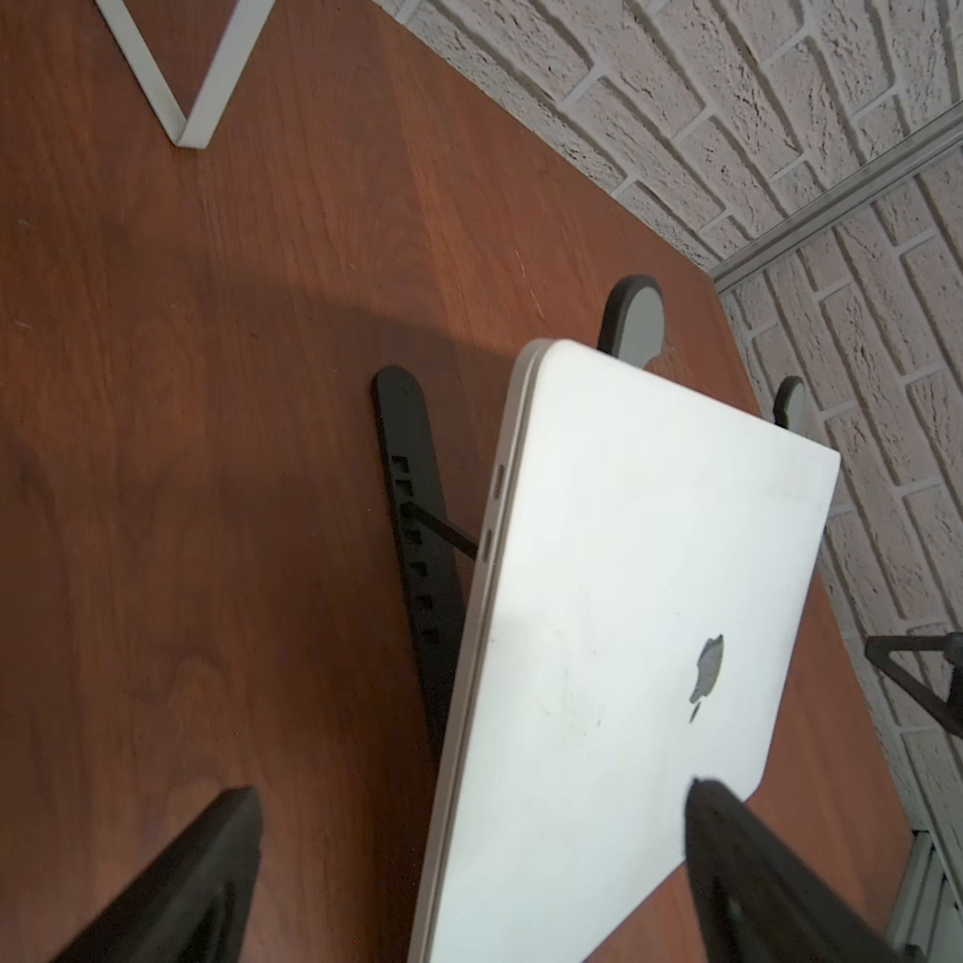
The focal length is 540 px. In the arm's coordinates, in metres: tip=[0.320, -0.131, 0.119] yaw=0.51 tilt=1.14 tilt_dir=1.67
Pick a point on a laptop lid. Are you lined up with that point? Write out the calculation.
Laptop lid: at (635, 541)
Spot straight below the gripper: (245, 814)
Error right in the image: about 0.075 m
Error up in the image: about 0.073 m
Image right, in the arm's axes = (cos(yaw), sin(yaw)) = (cos(0.51), sin(0.51)) = (0.873, 0.488)
Image up, in the arm's axes = (-sin(yaw), cos(yaw)) = (-0.488, 0.873)
Move = error right * image right + error up * image up = 0.075 * (0.873, 0.488) + 0.073 * (-0.488, 0.873) = (0.030, 0.100) m
Target = tip + move = (0.320, -0.131) + (0.030, 0.100) = (0.350, -0.031) m
Length of the move = sqrt(0.030^2 + 0.100^2) = 0.104 m
Lined up (within 0.02 m)? 0.104 >= 0.02, so no
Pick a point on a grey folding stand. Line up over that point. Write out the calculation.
Grey folding stand: at (415, 501)
Spot straight below the gripper: (245, 814)
Error right in the image: about 0.050 m
Error up in the image: about 0.119 m
Image right, in the arm's axes = (cos(yaw), sin(yaw)) = (cos(0.51), sin(0.51)) = (0.873, 0.488)
Image up, in the arm's axes = (-sin(yaw), cos(yaw)) = (-0.488, 0.873)
Move = error right * image right + error up * image up = 0.050 * (0.873, 0.488) + 0.119 * (-0.488, 0.873) = (-0.014, 0.128) m
Target = tip + move = (0.320, -0.131) + (-0.014, 0.128) = (0.306, -0.003) m
Length of the move = sqrt((-0.014)^2 + 0.128^2) = 0.129 m
Lined up to begin with (within 0.02 m)? 0.129 >= 0.02, so no
